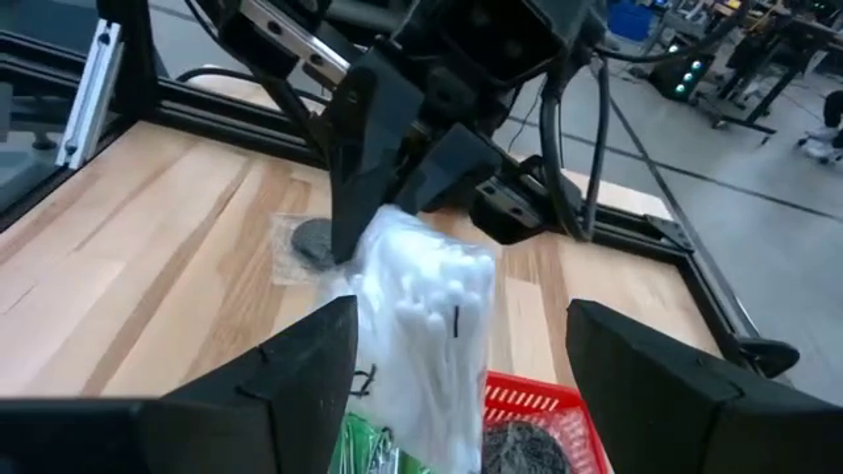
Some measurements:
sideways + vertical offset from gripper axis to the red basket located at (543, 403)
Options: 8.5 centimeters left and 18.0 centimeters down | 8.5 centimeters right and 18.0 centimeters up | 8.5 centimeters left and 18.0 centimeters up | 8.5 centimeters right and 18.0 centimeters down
8.5 centimeters right and 18.0 centimeters down
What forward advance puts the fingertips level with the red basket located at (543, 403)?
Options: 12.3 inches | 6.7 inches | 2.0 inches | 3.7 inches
6.7 inches
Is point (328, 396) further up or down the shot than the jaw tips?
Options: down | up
down
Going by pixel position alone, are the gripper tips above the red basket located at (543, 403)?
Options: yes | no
yes
